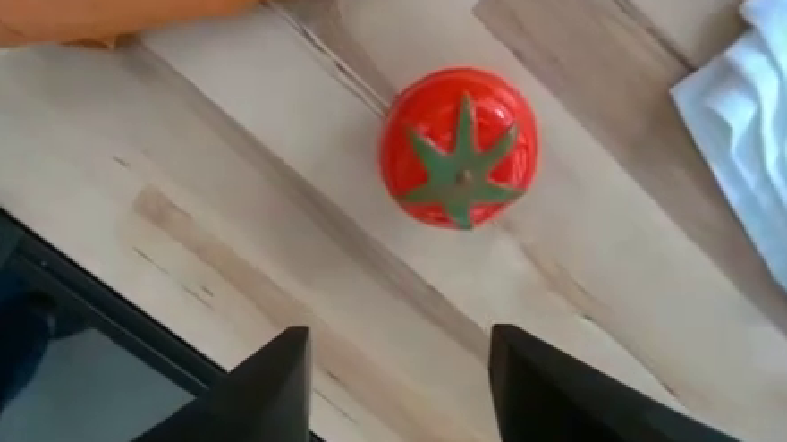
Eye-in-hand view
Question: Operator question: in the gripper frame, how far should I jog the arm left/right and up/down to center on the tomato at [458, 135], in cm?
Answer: 2.1 right / 2.6 up

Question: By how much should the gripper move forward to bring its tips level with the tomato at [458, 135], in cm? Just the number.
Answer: 8.4

